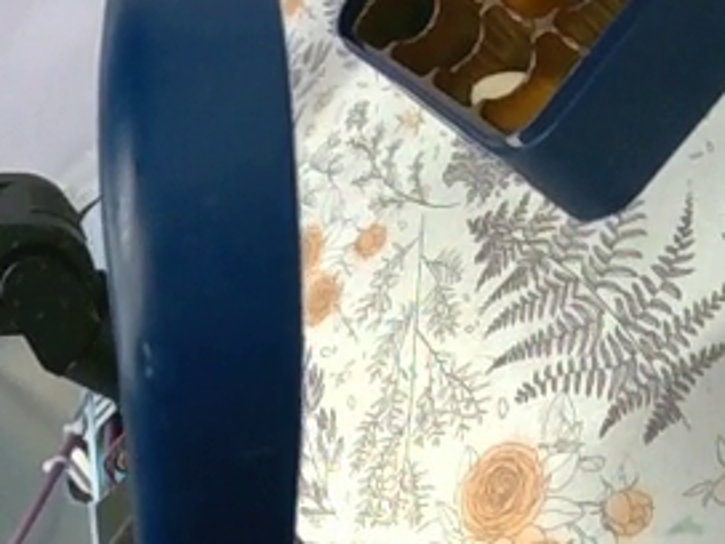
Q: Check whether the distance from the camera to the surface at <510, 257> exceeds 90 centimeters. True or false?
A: False.
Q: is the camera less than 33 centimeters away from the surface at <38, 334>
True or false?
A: False.
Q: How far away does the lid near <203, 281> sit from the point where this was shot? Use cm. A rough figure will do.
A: Around 7 centimeters.
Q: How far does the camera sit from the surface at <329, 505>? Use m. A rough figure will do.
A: I'd say 0.50 meters.
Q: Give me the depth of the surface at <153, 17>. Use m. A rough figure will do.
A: I'd say 0.08 meters.
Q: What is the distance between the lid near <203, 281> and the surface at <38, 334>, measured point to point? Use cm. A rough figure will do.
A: That's roughly 51 centimeters.
